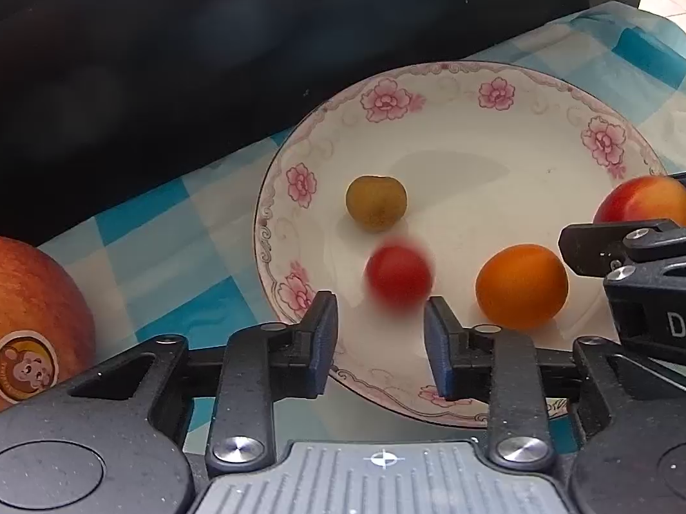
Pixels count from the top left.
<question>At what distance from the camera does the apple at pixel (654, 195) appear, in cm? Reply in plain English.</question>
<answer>The distance between the lens and the apple at pixel (654, 195) is 14.5 centimeters.</answer>
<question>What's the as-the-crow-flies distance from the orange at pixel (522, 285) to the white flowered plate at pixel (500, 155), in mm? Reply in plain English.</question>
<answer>The distance from the orange at pixel (522, 285) to the white flowered plate at pixel (500, 155) is 86 millimeters.</answer>
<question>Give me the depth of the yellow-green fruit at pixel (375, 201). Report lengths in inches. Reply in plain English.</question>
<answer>From where the picture was taken, the yellow-green fruit at pixel (375, 201) is about 7.9 inches away.</answer>
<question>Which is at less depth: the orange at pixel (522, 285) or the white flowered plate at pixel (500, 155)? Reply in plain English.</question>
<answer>Of the orange at pixel (522, 285) and the white flowered plate at pixel (500, 155), nearest the camera position is the orange.</answer>
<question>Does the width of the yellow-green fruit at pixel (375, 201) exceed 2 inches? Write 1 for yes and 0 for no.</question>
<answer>0</answer>
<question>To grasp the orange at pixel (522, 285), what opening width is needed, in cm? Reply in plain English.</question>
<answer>The true width of the orange at pixel (522, 285) is 3.4 centimeters.</answer>
